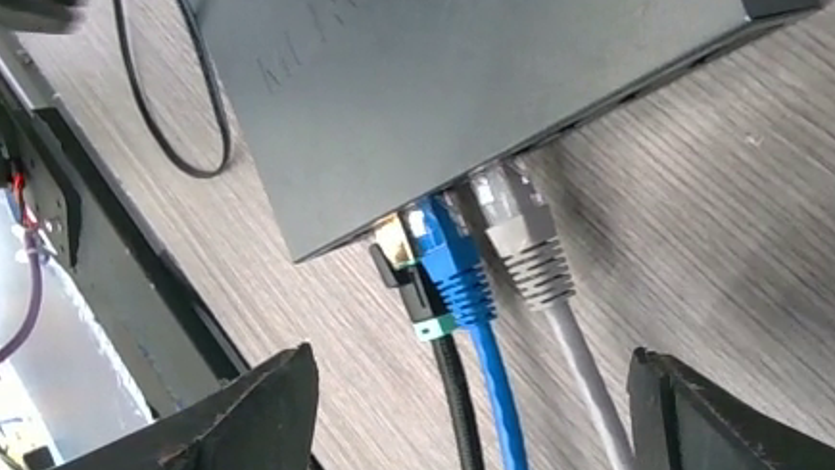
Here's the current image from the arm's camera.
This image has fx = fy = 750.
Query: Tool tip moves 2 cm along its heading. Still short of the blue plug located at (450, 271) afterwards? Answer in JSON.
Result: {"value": true}
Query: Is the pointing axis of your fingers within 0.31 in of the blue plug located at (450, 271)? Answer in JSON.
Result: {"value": false}
